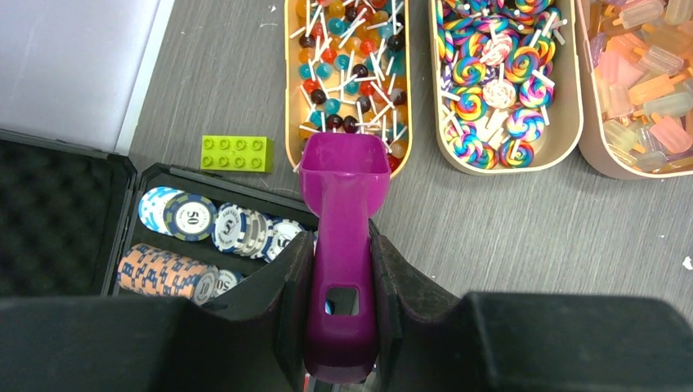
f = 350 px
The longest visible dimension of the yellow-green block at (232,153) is 6.6 centimeters.
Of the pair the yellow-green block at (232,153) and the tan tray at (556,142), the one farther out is the yellow-green block.
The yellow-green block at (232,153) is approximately 3.1 centimeters in width.
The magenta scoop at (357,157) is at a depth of 25.9 centimeters.
